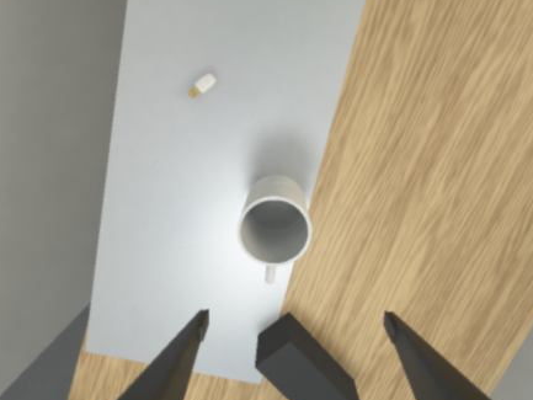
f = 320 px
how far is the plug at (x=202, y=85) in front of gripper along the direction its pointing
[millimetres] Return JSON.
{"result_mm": 193}
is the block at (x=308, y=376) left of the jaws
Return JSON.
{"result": false}
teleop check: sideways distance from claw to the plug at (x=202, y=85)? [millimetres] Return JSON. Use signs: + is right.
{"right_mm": -88}
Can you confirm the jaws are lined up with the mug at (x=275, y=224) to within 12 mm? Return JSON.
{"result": false}
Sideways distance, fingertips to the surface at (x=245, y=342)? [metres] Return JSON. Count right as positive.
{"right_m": -0.055}
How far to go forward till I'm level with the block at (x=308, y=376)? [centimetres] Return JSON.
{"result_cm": 15.5}
